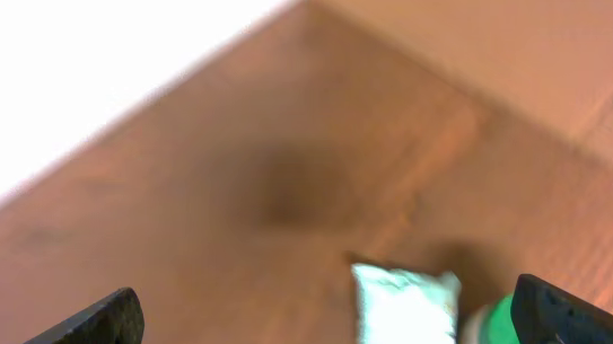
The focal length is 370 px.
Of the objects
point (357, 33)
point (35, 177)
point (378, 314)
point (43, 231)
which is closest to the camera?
point (378, 314)

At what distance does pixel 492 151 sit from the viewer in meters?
0.376

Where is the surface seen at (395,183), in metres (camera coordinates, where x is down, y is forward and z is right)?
(0.012, 0.372, 0.092)

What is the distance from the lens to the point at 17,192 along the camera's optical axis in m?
0.422

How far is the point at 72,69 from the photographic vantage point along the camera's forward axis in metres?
0.394

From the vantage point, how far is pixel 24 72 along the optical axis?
14.40 inches

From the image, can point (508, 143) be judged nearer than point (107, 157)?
Yes

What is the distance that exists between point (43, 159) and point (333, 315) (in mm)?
372

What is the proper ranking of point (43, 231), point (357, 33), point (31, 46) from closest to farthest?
point (31, 46) < point (43, 231) < point (357, 33)

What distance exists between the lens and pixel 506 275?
1.018 ft

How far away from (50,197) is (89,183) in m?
0.045

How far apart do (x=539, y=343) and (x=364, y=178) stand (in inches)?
11.87

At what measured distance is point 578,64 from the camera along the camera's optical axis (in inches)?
12.32

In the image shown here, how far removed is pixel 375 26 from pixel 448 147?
200 mm

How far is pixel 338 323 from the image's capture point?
0.310 metres

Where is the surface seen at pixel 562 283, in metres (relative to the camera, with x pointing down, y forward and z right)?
(0.096, 0.301, 0.220)

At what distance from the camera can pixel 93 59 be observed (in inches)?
15.87

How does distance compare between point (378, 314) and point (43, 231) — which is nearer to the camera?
point (378, 314)

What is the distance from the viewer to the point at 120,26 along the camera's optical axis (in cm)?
40.4

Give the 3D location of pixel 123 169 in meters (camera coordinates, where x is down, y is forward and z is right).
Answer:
(-0.002, 0.422, -0.207)

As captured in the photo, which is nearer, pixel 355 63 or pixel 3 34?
pixel 3 34

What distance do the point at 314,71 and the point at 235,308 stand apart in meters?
0.295

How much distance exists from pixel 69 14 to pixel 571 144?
1.700 feet
